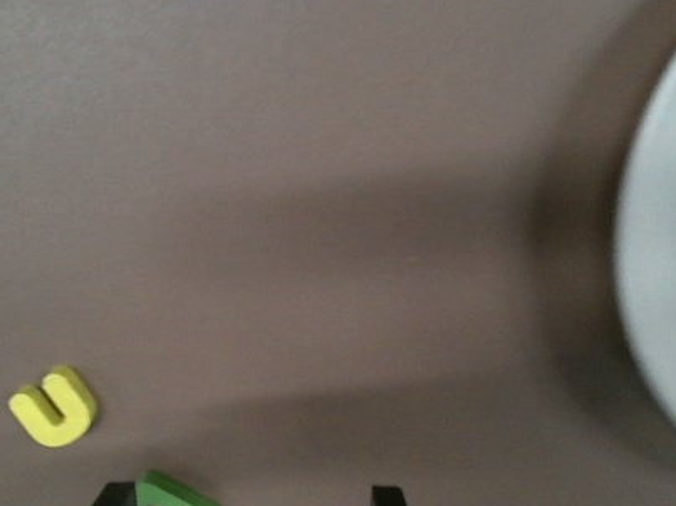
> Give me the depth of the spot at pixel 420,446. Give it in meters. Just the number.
0.232
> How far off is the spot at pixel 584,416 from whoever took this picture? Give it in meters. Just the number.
0.234
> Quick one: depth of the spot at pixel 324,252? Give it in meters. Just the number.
0.216
